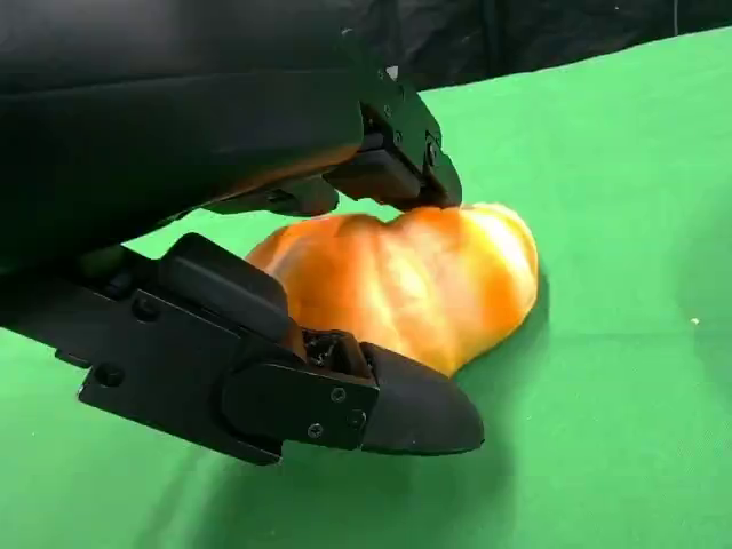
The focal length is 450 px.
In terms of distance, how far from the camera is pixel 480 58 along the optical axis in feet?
2.272

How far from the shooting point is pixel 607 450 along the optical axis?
0.369ft

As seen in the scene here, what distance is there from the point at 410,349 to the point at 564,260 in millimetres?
88

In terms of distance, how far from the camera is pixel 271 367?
8.2 centimetres

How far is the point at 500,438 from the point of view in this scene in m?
0.125

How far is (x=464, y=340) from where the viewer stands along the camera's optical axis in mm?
137

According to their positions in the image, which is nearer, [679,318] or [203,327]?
[203,327]

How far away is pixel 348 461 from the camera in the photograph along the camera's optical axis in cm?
13.5

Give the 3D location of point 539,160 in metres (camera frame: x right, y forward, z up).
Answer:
(0.094, 0.252, 0.065)

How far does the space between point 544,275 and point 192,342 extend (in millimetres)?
139

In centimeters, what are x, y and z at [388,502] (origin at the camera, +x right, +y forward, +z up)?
(0.4, 11.9, -6.1)

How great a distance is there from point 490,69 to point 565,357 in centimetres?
66.8

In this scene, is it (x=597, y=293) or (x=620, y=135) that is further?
(x=620, y=135)

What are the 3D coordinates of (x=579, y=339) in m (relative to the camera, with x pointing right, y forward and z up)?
(0.067, 0.145, -0.020)

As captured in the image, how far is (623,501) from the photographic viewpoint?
102mm

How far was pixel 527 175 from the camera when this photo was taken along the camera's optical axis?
0.243 metres

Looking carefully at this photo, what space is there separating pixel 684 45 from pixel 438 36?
439mm

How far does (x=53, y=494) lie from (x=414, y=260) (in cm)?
15.3

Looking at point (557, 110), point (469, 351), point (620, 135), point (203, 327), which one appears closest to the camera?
point (203, 327)

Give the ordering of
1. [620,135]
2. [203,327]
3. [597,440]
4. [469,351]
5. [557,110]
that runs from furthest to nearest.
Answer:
[557,110], [620,135], [469,351], [597,440], [203,327]

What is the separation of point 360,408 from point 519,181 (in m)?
0.190

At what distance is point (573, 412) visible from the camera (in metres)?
0.124
